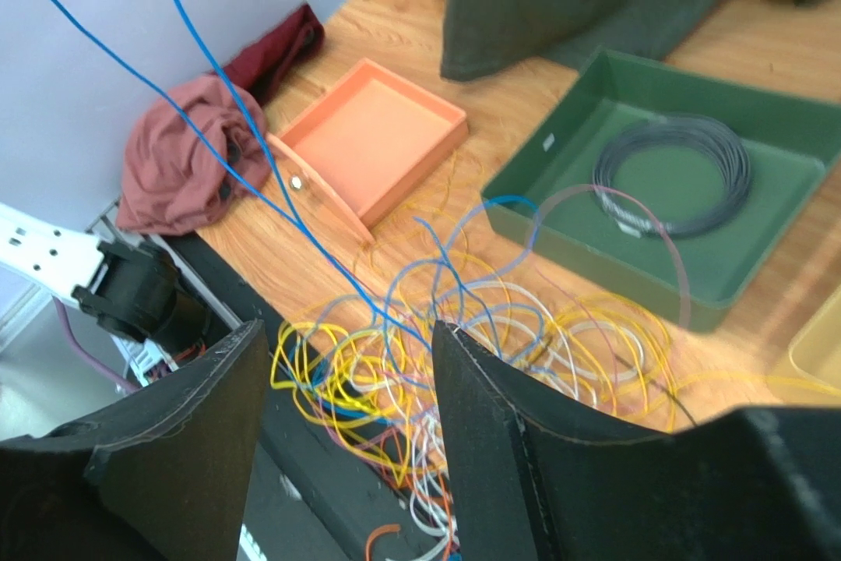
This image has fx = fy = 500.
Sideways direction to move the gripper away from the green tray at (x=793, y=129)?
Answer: left
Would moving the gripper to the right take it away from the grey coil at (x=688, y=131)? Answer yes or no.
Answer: no
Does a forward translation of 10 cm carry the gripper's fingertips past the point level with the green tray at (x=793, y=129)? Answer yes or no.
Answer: no
